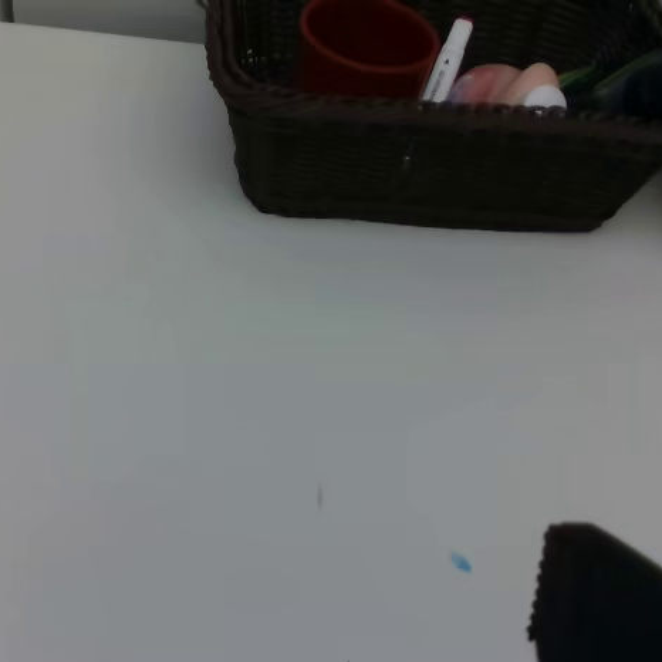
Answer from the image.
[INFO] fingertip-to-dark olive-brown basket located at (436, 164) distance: 42.0cm.
